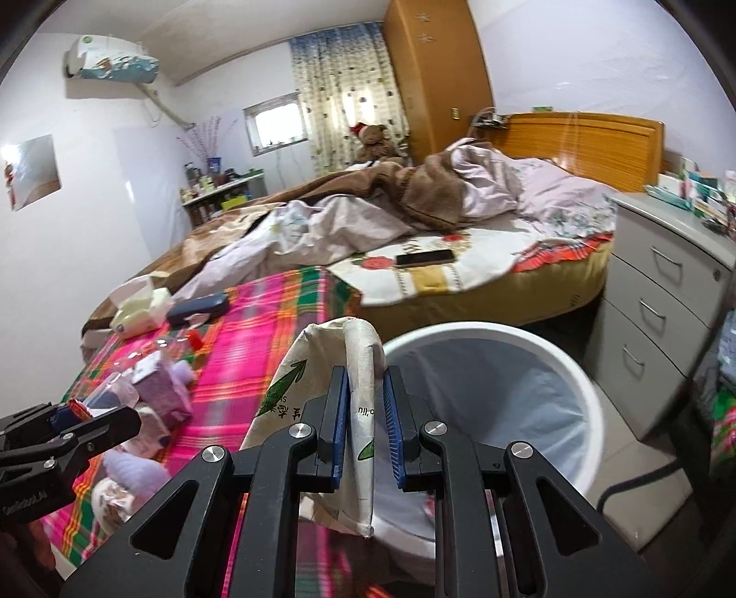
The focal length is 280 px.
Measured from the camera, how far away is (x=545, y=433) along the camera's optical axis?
21.7 centimetres

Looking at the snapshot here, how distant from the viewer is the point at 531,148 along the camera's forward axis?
1153mm

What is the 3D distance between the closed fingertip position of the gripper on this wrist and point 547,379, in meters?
0.218

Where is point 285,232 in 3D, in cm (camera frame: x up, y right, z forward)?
(20.4, -21.0, 76.6)

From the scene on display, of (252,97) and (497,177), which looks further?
(252,97)

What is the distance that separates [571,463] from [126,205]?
2.356 meters

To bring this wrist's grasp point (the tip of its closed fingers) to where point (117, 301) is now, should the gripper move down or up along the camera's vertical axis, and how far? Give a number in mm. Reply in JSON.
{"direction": "up", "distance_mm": 44}

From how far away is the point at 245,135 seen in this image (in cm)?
223.4

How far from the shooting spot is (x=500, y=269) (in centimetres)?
60.9

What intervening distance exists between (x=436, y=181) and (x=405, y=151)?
178.0cm

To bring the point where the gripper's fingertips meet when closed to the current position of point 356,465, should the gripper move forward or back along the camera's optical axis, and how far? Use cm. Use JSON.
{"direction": "back", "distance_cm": 4.2}

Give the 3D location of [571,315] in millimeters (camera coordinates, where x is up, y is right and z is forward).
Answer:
(-32, 641, 689)

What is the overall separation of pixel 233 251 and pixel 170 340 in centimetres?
35.7

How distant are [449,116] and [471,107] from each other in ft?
0.624

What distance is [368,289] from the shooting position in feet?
2.113

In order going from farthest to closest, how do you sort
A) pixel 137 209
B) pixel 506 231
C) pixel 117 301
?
pixel 137 209 > pixel 506 231 > pixel 117 301

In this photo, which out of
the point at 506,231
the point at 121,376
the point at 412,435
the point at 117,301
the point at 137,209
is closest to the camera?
the point at 412,435

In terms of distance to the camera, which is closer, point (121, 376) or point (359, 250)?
point (121, 376)

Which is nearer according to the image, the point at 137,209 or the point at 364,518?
the point at 364,518

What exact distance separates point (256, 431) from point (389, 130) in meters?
2.688

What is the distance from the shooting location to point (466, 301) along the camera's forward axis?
617 millimetres

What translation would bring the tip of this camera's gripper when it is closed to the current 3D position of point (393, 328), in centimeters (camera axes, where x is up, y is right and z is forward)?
(-1.6, 7.4, 51.6)

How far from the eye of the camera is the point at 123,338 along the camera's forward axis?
1.470ft

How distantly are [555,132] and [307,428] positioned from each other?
5.048 feet

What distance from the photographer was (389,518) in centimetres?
17.7

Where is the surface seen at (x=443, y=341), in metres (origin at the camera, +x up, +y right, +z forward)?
(-0.039, 0.091, 0.300)

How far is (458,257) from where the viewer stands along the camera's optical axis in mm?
693
